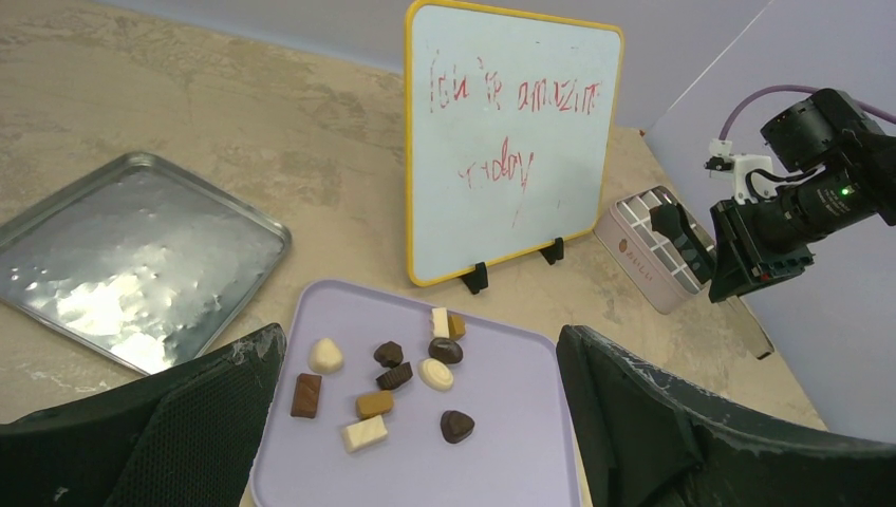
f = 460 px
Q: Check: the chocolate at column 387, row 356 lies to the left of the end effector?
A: yes
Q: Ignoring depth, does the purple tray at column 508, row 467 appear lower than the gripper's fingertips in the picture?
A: yes
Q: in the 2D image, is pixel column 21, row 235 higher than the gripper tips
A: yes
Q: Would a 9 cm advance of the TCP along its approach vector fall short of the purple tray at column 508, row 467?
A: no
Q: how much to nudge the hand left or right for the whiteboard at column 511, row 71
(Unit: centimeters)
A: right 6.9 cm
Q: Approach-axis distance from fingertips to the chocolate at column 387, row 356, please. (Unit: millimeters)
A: about 142 mm
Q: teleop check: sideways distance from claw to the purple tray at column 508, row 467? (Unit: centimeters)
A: right 6.0 cm
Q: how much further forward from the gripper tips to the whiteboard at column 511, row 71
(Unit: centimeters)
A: about 38.8 cm
